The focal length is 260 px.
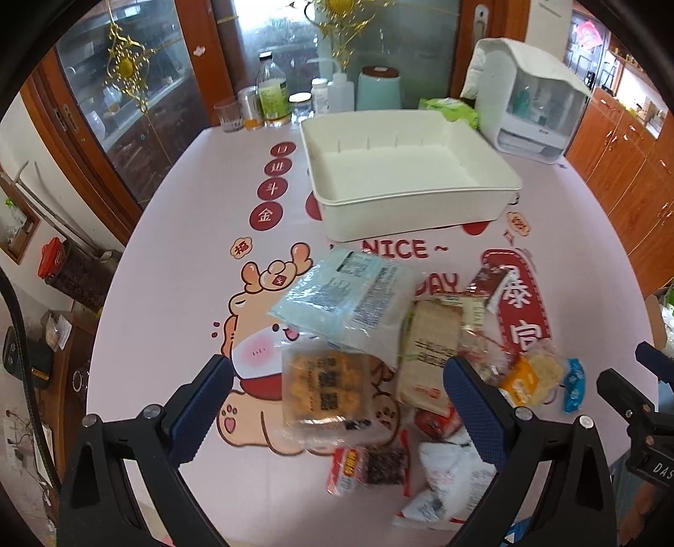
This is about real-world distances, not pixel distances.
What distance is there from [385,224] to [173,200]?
48.1cm

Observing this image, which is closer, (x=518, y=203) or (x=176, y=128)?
(x=518, y=203)

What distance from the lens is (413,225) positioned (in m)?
0.374

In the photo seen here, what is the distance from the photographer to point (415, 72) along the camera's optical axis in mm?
472

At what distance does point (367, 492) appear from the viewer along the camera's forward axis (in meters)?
0.234

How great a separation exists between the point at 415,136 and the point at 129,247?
0.659 metres

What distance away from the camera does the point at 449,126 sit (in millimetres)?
437

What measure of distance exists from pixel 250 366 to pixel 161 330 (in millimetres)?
174

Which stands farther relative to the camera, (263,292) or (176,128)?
(176,128)

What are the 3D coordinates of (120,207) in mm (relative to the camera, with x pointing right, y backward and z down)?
(-1011, -866, -365)

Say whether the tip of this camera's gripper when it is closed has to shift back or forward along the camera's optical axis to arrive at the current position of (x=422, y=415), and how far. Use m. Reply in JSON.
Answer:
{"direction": "forward", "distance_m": 0.127}

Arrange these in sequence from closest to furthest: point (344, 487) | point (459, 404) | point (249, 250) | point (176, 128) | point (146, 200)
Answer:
point (459, 404) < point (344, 487) < point (249, 250) < point (176, 128) < point (146, 200)

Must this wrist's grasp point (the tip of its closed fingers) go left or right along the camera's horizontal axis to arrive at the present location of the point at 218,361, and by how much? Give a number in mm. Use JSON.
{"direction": "left", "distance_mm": 49}

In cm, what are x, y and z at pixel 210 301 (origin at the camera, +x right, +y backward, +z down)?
(-19.1, -36.6, 2.6)

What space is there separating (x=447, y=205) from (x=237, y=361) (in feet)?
1.200

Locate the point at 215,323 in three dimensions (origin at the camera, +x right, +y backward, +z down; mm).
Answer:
(-176, -348, 56)

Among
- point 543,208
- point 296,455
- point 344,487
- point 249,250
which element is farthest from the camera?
point 543,208

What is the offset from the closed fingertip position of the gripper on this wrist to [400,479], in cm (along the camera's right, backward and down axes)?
(7.7, -10.3, 19.2)

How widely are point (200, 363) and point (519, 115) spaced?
0.753 metres

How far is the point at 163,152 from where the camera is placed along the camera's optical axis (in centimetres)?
72.1

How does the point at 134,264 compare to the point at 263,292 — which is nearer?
the point at 263,292

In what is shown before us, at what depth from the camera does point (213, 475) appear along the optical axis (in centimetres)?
24.4

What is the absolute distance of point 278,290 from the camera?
37.0 centimetres

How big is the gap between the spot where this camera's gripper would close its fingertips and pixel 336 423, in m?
0.158

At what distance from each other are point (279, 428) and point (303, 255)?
251 mm

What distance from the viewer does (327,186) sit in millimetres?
445

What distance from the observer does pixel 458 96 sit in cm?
49.4
